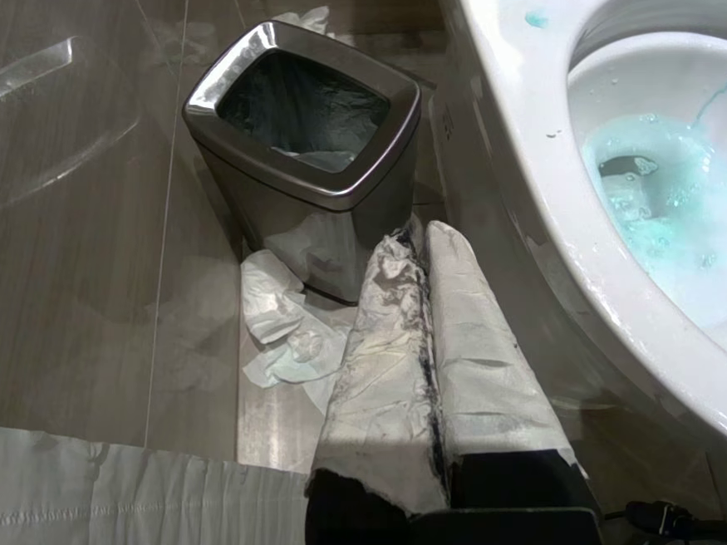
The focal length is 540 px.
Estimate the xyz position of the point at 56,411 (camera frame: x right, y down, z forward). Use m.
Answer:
(-0.198, 0.089, 0.346)

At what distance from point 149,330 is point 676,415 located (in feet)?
1.39

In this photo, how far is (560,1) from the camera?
0.45 meters

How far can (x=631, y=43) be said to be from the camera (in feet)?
1.70

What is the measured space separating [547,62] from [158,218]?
0.38 metres

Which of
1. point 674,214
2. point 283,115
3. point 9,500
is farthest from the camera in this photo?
point 283,115

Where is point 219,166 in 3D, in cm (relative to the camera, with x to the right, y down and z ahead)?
(-16.0, -11.7, 60.0)

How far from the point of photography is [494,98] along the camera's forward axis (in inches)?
16.43

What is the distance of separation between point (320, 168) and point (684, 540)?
0.47 m

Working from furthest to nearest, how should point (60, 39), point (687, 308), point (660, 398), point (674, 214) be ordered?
point (674, 214)
point (687, 308)
point (60, 39)
point (660, 398)

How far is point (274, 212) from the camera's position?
618 millimetres

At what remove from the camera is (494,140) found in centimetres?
42.2

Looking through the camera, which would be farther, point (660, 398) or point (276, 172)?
point (276, 172)

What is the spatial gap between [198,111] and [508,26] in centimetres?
32.2

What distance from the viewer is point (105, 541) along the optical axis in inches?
7.96

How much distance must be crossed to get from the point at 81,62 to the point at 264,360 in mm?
458

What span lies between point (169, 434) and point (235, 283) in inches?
12.25

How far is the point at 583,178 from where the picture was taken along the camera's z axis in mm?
384

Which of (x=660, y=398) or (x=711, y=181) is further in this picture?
(x=711, y=181)

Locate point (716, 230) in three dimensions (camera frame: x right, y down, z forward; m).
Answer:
(0.354, -0.042, 0.541)

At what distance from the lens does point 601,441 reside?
29.15 inches

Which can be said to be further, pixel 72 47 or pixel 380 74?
pixel 380 74

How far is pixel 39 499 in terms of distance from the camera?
0.17m
